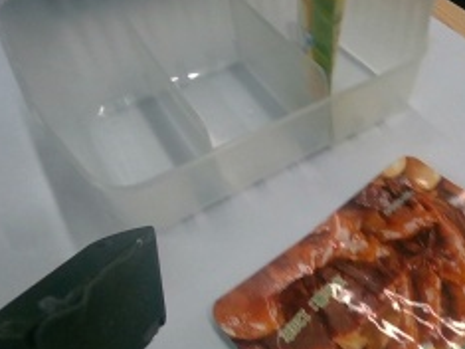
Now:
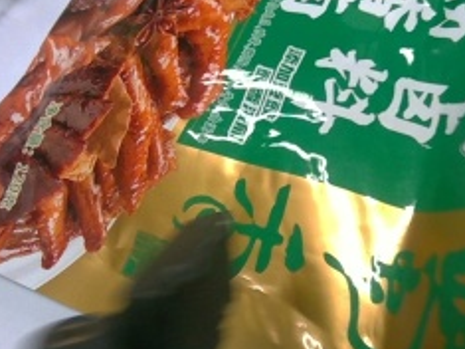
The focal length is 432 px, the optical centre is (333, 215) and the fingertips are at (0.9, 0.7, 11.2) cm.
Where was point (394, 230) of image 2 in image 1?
out of view
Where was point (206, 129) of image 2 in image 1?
out of view
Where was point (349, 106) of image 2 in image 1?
out of view
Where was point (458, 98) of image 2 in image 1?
out of view
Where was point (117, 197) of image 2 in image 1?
out of view
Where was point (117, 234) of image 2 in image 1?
out of view
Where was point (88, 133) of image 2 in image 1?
[364, 320]
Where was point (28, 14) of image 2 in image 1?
[314, 176]
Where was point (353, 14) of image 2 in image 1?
out of view
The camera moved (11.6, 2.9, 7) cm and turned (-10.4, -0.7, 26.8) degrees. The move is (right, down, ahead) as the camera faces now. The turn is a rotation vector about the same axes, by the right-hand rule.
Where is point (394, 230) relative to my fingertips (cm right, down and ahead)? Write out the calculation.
Match in image 1: out of view, so can't triangulate
Depth by eye ~ 11.2 cm
Right of the camera = (x - centre x) * depth / focal length = (394 - 333) * 11.2 / 432 = 1.6 cm
Down from the camera = (y - centre y) * depth / focal length = (230 - 215) * 11.2 / 432 = 0.4 cm
From the fingertips = (right, down, depth) - fingertips = (1.6, 0.4, 11.2) - (0.9, 0.7, 11.2) = (0.7, -0.3, 0.0) cm
Between the fingers? yes
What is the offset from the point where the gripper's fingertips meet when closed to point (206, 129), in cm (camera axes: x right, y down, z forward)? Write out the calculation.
Match in image 1: out of view, so can't triangulate
Depth by eye ~ 13.8 cm
Right of the camera = (x - centre x) * depth / focal length = (206 - 333) * 13.8 / 432 = -4.1 cm
Down from the camera = (y - centre y) * depth / focal length = (129 - 215) * 13.8 / 432 = -2.7 cm
From the fingertips = (right, down, depth) - fingertips = (-4.1, -2.7, 13.8) - (0.9, 0.7, 11.2) = (-5.0, -3.4, 2.6) cm
Between the fingers? no
